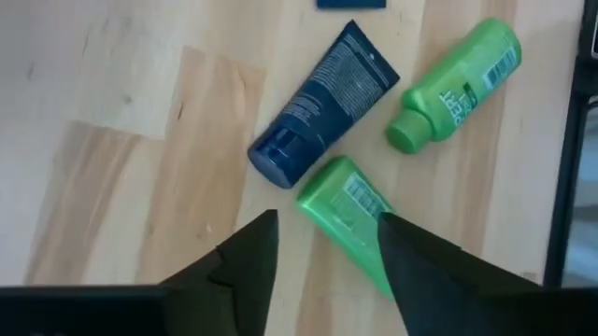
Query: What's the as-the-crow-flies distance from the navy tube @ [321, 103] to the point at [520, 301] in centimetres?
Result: 11.7 cm
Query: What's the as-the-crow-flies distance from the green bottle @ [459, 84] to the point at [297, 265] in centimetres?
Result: 13.6 cm
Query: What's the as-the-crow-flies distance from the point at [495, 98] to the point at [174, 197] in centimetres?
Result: 22.0 cm
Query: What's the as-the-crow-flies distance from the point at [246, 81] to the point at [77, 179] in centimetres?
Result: 9.2 cm
